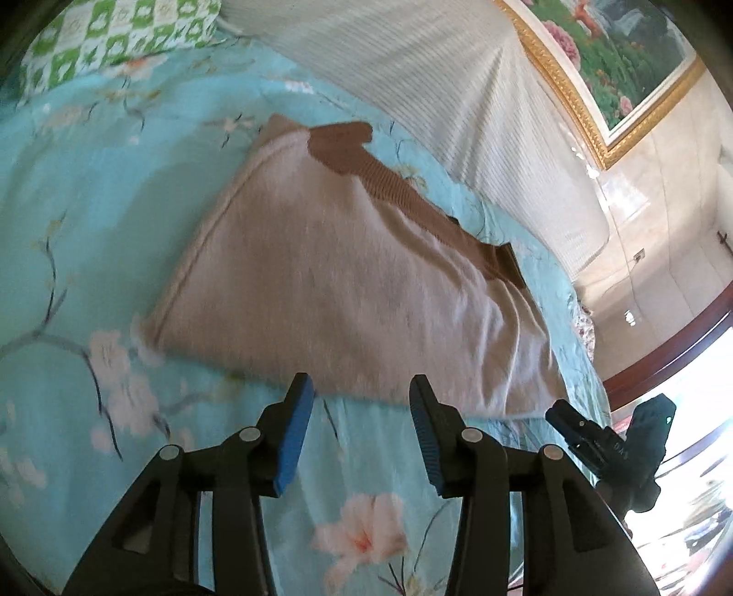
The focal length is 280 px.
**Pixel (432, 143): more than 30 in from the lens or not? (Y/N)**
N

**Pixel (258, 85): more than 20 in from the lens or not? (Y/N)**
N

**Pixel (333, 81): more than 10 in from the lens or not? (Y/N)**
Y

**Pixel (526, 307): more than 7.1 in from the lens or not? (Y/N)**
Y

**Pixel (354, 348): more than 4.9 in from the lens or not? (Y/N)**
Y

